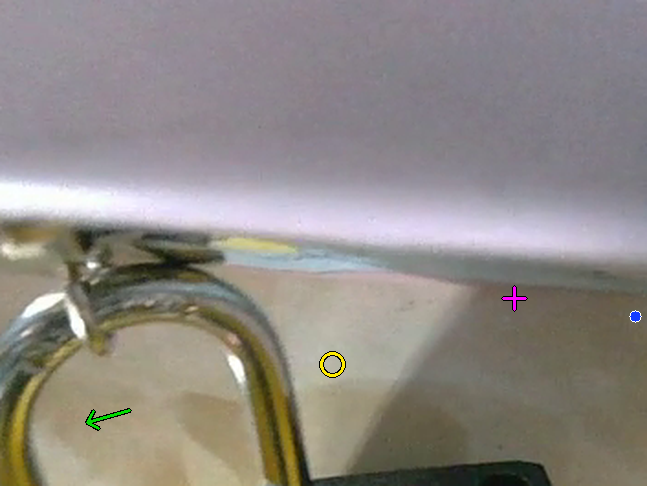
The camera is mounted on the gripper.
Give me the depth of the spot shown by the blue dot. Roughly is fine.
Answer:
The spot shown by the blue dot sits about 0.09 metres away.
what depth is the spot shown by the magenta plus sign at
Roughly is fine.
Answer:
Looks like 0.09 metres.
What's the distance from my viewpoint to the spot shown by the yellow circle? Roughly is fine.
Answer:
The spot shown by the yellow circle sits about 0.10 metres away.
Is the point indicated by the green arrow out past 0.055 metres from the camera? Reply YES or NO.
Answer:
YES
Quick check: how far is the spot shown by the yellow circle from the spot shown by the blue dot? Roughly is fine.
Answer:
They're about 0.04 metres apart.
